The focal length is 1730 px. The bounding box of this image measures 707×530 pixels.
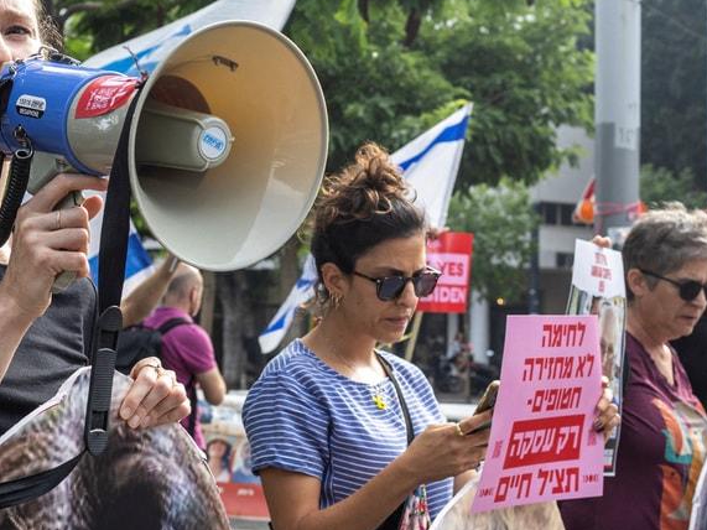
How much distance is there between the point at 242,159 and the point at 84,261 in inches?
9.1

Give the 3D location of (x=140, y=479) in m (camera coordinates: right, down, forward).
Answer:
(-0.24, 0.25, 1.97)

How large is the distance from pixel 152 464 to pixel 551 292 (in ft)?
190

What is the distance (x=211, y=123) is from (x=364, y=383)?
57.8 inches

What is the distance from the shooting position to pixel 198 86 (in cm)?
182

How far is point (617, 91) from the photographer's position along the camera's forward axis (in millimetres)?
6750

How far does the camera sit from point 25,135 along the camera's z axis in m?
1.75

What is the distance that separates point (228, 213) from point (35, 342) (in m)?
0.29

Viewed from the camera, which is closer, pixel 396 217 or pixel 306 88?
pixel 306 88

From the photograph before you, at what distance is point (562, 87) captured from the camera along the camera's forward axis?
77.4ft

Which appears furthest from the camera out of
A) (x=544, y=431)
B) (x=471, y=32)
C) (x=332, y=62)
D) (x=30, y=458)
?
(x=471, y=32)

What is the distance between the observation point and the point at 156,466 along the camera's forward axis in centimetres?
199

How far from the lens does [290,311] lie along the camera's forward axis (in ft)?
29.3

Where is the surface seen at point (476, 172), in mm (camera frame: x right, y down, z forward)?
(1573, -1182, 22415)

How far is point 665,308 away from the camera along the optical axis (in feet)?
13.8

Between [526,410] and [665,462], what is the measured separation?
1.38 metres

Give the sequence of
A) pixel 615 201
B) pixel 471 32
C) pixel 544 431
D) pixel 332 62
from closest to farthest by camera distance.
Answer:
pixel 544 431 < pixel 615 201 < pixel 332 62 < pixel 471 32

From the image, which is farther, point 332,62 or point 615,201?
point 332,62

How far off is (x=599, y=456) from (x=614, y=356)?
19.9 inches

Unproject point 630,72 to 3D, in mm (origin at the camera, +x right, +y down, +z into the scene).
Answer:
(1075, -745, 6798)

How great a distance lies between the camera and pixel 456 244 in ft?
30.9

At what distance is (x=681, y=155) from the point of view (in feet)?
131

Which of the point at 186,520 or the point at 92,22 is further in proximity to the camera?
the point at 92,22
